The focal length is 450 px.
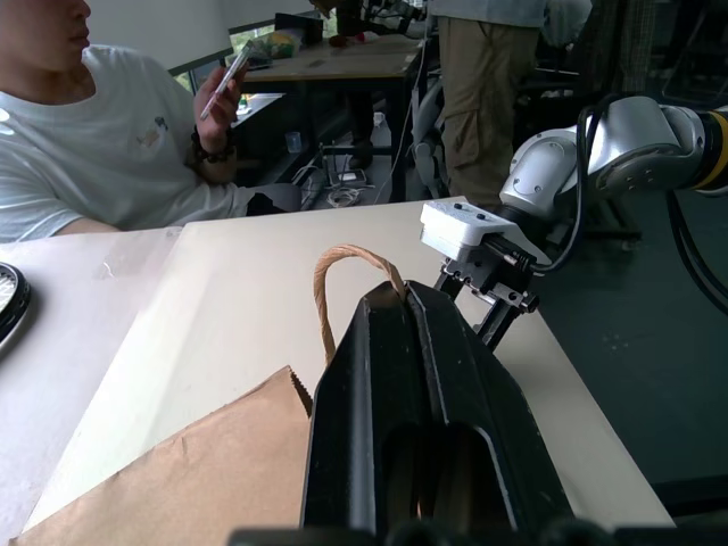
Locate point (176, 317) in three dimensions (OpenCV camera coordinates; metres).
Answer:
(-0.180, 0.041, 0.437)

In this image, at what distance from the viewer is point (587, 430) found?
29.2cm

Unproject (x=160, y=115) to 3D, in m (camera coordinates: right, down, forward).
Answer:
(-0.383, -0.306, 0.852)

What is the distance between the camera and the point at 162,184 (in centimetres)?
83.6

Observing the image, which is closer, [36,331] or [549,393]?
[549,393]

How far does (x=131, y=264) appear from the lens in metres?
0.53

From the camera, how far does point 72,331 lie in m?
0.43

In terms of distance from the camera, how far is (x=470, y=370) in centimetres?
6.7

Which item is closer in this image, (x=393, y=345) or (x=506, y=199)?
(x=393, y=345)

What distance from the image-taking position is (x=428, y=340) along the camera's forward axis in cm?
7.2

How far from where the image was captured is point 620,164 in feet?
0.95

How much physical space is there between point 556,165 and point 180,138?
2.599ft

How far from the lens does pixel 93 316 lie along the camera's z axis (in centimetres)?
44.8

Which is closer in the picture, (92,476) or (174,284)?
(92,476)

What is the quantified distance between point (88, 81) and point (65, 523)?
75.0 cm

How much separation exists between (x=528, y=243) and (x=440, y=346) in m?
0.22

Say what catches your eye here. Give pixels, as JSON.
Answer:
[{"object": "twine handle", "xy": [322, 284]}]

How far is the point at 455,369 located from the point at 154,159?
88.9 cm
